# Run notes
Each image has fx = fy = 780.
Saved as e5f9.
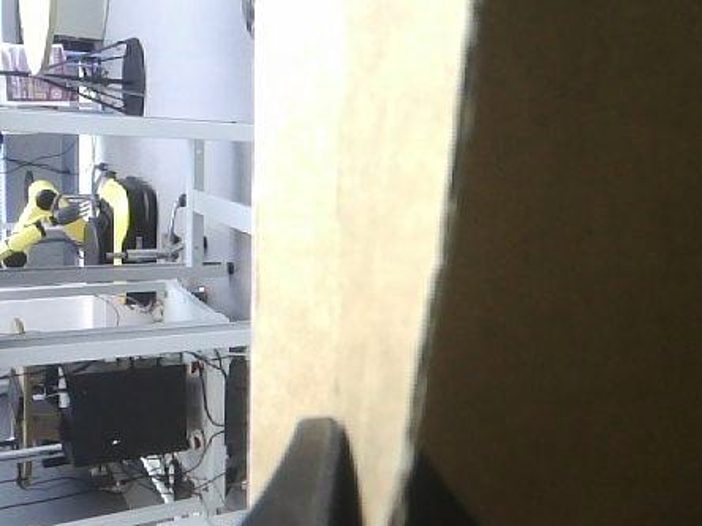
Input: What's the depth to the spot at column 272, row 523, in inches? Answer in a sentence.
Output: The spot at column 272, row 523 has a depth from the camera of 3.4 in.
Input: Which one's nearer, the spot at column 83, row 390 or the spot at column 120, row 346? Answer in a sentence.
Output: Measured from the camera, the closer of the spot at column 83, row 390 and the spot at column 120, row 346 is the spot at column 120, row 346.
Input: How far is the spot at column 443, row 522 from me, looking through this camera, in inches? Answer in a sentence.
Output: From the lens, the spot at column 443, row 522 is about 3.3 in away.
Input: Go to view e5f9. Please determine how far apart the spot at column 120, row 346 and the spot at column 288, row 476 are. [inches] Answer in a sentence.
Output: The spot at column 120, row 346 and the spot at column 288, row 476 are 118.9 in apart.
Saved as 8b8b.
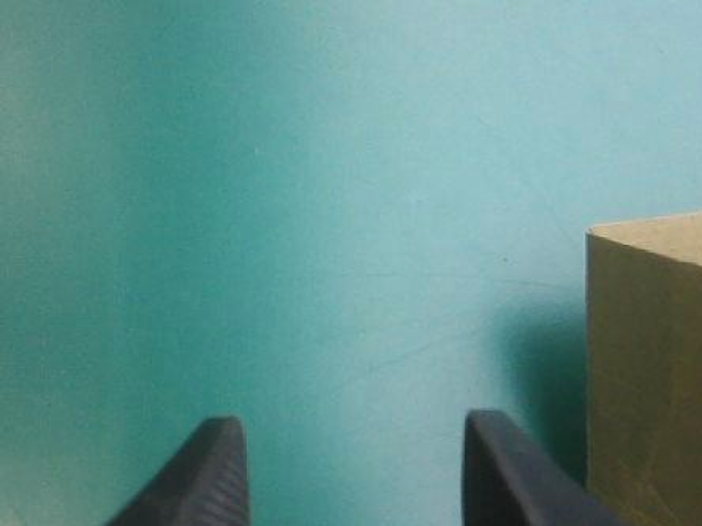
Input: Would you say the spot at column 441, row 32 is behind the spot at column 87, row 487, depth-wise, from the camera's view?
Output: yes
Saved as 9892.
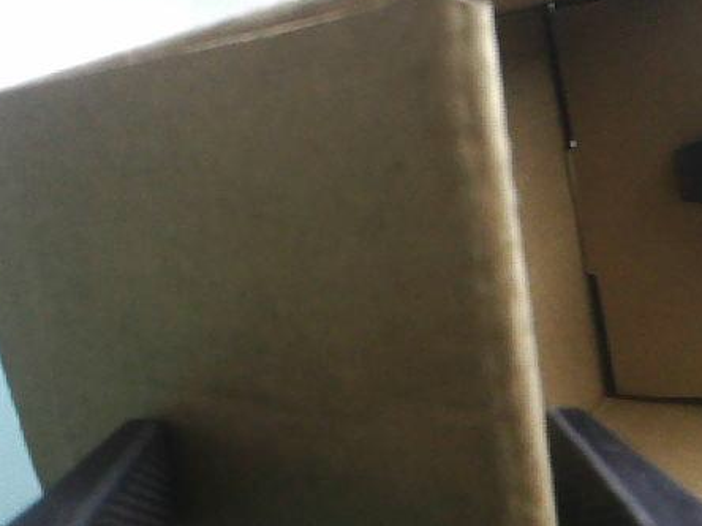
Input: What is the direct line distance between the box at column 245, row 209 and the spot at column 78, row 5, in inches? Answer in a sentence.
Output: As the crow flies, the box at column 245, row 209 to the spot at column 78, row 5 is 102.7 in.
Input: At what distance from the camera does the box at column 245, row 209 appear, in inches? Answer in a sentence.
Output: Looking through the camera, the box at column 245, row 209 is about 3.8 in away.
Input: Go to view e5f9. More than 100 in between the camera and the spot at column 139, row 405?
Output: yes
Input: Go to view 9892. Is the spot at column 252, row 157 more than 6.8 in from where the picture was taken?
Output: no
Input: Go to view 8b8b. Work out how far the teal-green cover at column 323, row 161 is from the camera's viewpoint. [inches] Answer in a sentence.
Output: From the lens, the teal-green cover at column 323, row 161 is about 16.1 in away.
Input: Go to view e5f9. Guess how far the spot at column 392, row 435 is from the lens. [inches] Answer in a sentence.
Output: The spot at column 392, row 435 lies at roughly 3.6 in from the camera.
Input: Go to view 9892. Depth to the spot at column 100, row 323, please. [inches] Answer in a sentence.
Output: Relative to the camera, the spot at column 100, row 323 sits at a depth of 4.6 in.
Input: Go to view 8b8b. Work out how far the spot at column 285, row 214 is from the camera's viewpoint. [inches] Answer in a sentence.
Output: The spot at column 285, row 214 is at a depth of 15.8 in.
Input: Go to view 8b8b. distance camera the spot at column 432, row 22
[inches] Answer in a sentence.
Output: Looking through the camera, the spot at column 432, row 22 is about 17.1 in away.
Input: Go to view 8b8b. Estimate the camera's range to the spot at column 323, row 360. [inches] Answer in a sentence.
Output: Measured from the camera, the spot at column 323, row 360 is 15.0 in away.
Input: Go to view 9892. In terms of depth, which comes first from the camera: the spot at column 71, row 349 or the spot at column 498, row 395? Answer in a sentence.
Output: Comparing the spot at column 71, row 349 and the spot at column 498, row 395, the smaller distance from the camera belongs to the spot at column 498, row 395.
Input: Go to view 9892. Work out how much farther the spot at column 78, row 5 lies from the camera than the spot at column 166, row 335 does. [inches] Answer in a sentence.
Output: Taking the spot at column 166, row 335 as the reference, the spot at column 78, row 5 is farther away by 91.6 in.
